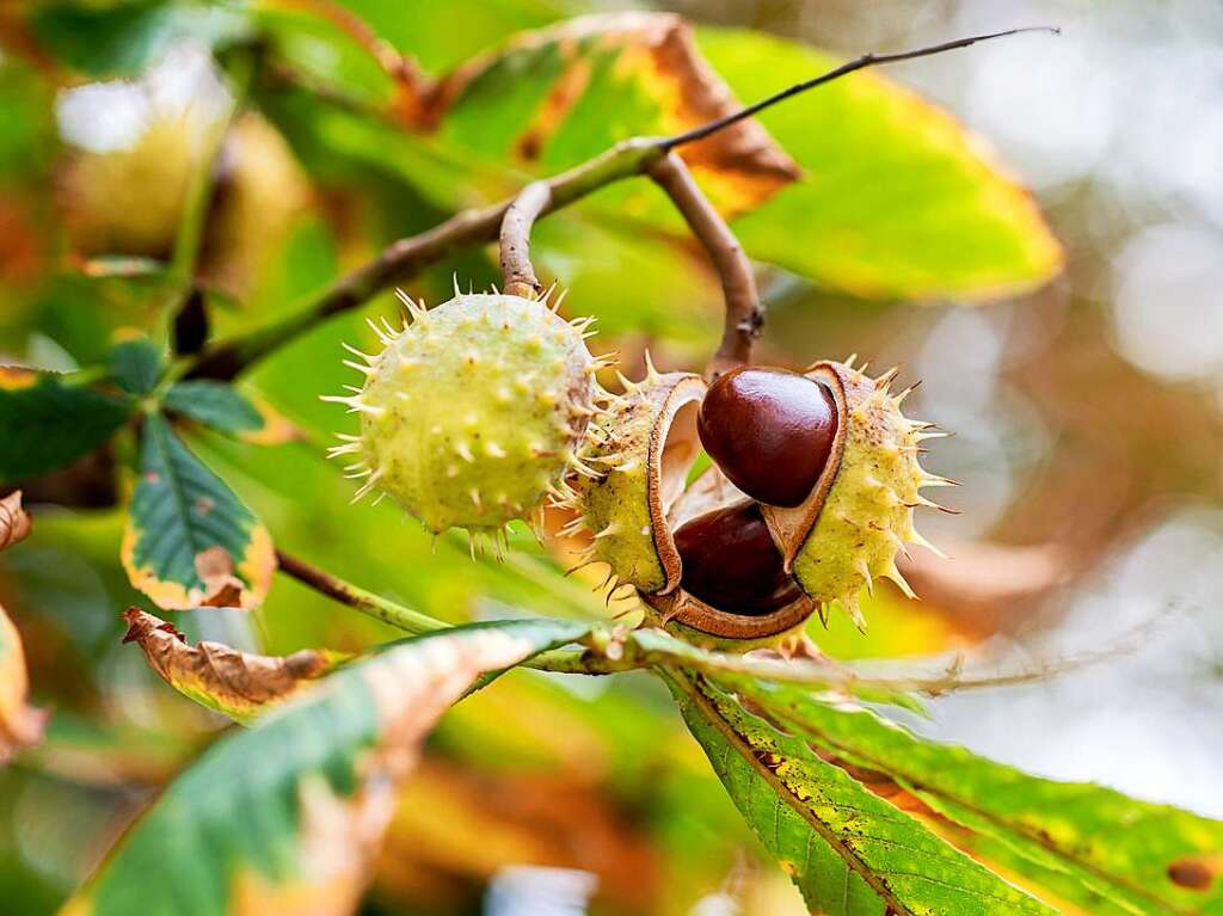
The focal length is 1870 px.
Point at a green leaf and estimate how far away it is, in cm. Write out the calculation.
Pixel: (836, 136)
Edges: (469, 62), (1057, 249)
Size in the image = √((1057 - 469)² + (249 - 62)²) = 617 px
Real size ≈ 15.5 cm
Depth = focal length × real size / size in the image = 1870 × 15.5 / 617 = 47.0 cm
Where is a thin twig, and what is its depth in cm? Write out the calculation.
Pixel: (489, 222)
Edges: (195, 363), (1045, 28)
Size in the image = √((1045 - 195)² + (363 - 28)²) = 914 px
Real size ≈ 18.9 cm
Depth = focal length × real size / size in the image = 1870 × 18.9 / 914 = 38.7 cm
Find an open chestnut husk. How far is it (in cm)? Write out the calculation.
Pixel: (741, 529)
Edges: (575, 522), (946, 481)
Size in the image = √((946 - 575)² + (522 - 481)²) = 373 px
Real size ≈ 7.2 cm
Depth = focal length × real size / size in the image = 1870 × 7.2 / 373 = 36.1 cm
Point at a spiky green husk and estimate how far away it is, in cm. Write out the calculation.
Pixel: (474, 411)
Edges: (360, 495), (584, 325)
Size in the image = √((584 - 360)² + (495 - 325)²) = 281 px
Real size ≈ 5.0 cm
Depth = focal length × real size / size in the image = 1870 × 5.0 / 281 = 33.3 cm
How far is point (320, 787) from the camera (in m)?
0.246
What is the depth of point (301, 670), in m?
0.301
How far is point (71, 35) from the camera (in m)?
0.470
